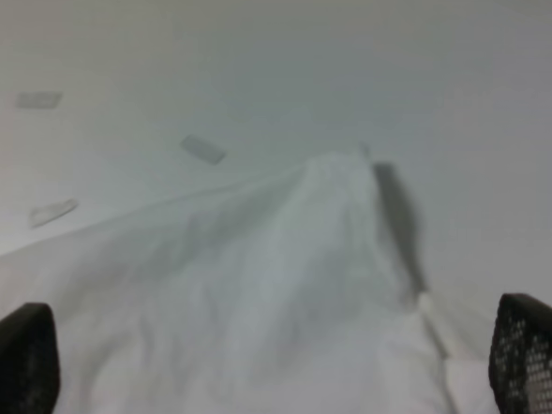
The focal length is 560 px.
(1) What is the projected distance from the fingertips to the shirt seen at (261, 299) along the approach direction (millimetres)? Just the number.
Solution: 180
